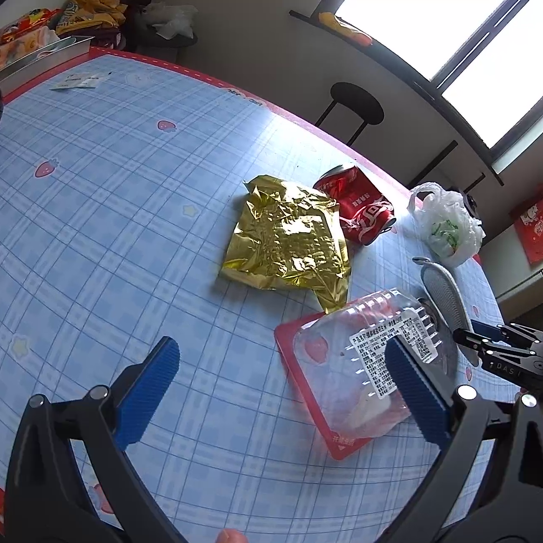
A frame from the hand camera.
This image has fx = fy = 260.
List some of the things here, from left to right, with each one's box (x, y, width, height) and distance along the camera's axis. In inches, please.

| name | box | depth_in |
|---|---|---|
| gold foil wrapper | [222, 175, 128, 138] | 8.7 |
| red soda can | [314, 165, 82, 80] | 11.2 |
| black stool | [315, 82, 69, 64] | 33.1 |
| white plastic bag | [408, 183, 77, 84] | 15.5 |

